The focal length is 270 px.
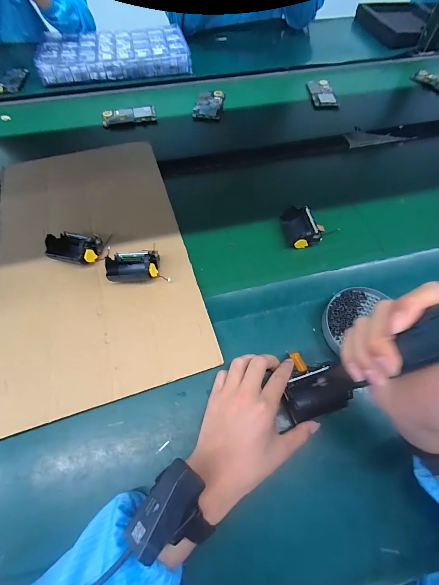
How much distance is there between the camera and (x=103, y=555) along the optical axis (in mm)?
233

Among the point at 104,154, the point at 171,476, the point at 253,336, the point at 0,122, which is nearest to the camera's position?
the point at 171,476

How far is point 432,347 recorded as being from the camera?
18.5cm

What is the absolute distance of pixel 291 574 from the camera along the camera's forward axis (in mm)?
292

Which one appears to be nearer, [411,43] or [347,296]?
[347,296]

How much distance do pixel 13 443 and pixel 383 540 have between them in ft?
1.387

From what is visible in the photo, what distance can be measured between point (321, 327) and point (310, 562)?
26.1 cm

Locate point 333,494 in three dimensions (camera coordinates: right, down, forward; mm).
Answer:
(128, 228, 310)

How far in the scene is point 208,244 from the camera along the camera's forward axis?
48.0 cm

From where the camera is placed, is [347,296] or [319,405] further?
[347,296]

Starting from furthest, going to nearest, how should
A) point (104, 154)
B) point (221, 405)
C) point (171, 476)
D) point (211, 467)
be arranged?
point (104, 154) → point (221, 405) → point (211, 467) → point (171, 476)

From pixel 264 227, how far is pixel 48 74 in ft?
2.172

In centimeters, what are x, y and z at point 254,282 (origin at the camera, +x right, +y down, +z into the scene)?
(5.8, -1.7, 44.8)

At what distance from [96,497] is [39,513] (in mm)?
62

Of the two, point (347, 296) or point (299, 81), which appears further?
point (299, 81)

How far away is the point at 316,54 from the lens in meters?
0.989

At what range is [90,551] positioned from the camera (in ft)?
0.804

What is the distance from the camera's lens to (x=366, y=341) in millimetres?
213

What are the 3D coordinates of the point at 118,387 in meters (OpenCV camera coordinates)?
(-0.128, 0.120, 0.346)

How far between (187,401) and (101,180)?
1.488ft

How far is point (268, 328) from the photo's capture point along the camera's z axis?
0.400 m

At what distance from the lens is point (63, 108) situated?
26.28 inches

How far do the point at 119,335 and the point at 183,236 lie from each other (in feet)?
0.662
